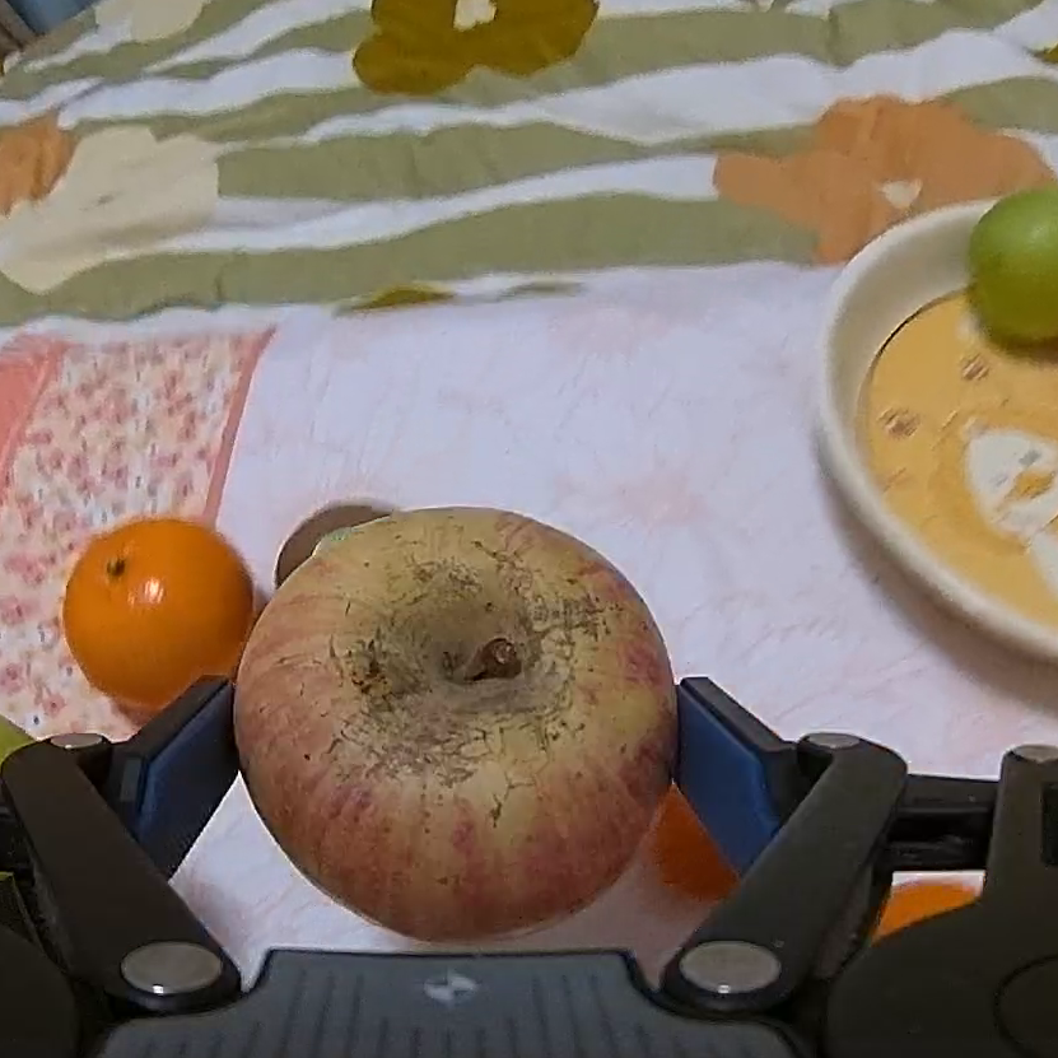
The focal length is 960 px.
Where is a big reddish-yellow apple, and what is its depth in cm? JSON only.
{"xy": [450, 686], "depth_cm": 12.0}
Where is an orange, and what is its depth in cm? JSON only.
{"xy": [161, 600], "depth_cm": 26.3}
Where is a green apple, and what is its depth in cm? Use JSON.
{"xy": [1038, 245], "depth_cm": 27.2}
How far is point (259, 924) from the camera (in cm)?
23.6
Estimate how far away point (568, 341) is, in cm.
35.7
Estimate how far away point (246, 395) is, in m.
0.376
